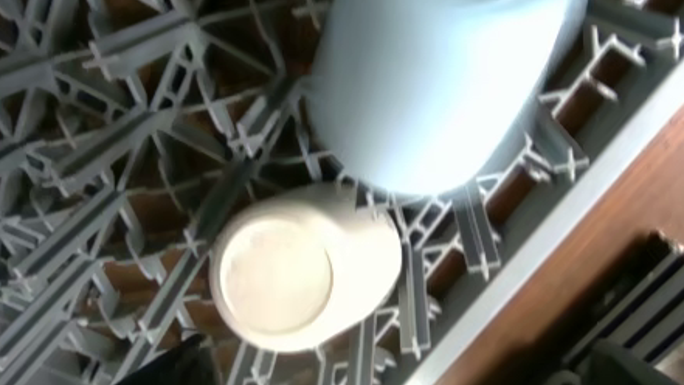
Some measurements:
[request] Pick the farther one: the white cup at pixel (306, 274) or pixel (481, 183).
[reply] It would be pixel (481, 183).
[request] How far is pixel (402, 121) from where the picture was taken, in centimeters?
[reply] Maybe 16.5cm.
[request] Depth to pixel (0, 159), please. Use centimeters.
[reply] About 27.8cm.
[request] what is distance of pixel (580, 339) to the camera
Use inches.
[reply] Approximately 12.4in.
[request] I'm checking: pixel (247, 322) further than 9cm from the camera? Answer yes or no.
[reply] yes
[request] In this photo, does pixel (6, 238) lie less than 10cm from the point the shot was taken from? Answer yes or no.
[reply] no
